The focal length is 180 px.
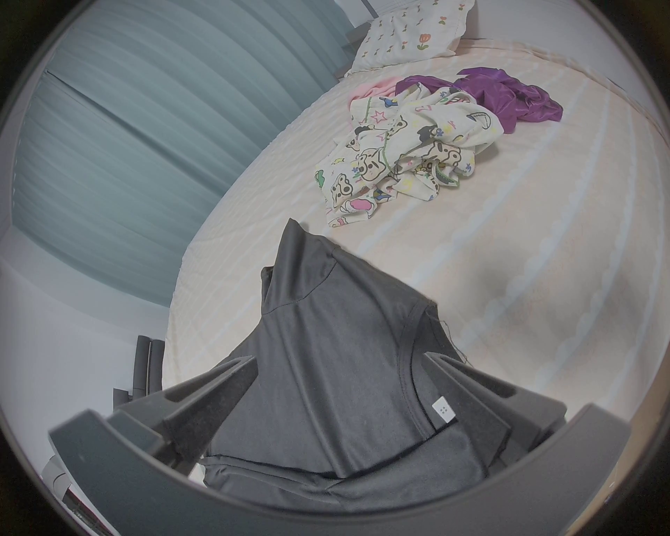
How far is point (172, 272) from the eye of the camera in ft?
5.013

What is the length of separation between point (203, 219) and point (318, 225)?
152.9cm

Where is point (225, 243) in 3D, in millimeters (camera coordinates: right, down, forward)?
(-379, -87, 570)

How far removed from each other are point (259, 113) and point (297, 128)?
60.1cm

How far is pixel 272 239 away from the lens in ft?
1.252

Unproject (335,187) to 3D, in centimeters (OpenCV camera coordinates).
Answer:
(0.2, -11.6, 24.6)

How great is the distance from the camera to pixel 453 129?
0.464ft

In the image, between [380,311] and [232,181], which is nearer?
[380,311]

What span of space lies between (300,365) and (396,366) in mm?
116

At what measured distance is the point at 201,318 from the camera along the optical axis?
1.557 feet

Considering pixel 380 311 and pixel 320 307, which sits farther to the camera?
pixel 320 307

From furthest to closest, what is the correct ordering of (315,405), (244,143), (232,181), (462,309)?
1. (232,181)
2. (244,143)
3. (315,405)
4. (462,309)

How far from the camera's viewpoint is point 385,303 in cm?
17.3

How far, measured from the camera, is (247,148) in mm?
1088

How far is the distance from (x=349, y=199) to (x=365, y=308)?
15.0 centimetres

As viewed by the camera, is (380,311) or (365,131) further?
(365,131)

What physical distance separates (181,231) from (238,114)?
42.66 inches

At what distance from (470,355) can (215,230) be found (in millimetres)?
954

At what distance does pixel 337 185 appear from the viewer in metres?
0.243

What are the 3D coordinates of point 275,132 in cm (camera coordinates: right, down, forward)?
(-42.8, -98.3, 108.3)

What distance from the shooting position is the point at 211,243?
0.703 meters

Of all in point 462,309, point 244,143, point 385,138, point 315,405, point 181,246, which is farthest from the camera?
point 181,246

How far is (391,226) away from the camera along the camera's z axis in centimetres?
22.5
